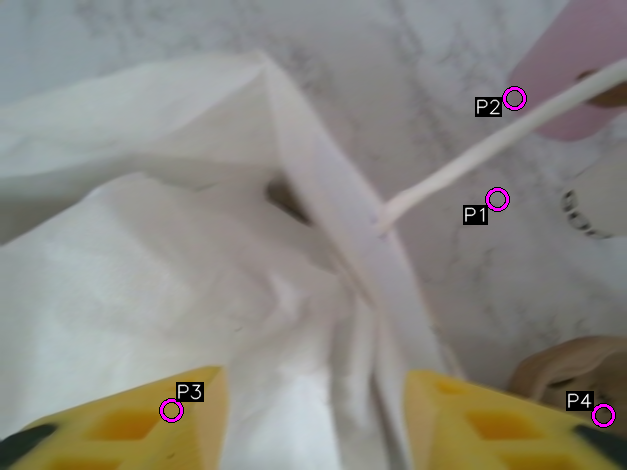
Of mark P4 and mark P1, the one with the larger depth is mark P1.
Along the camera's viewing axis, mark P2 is 15.3 inches out.
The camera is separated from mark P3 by 2.7 inches.
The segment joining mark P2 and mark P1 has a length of 4.2 inches.
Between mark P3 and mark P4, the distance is 14.1 inches.
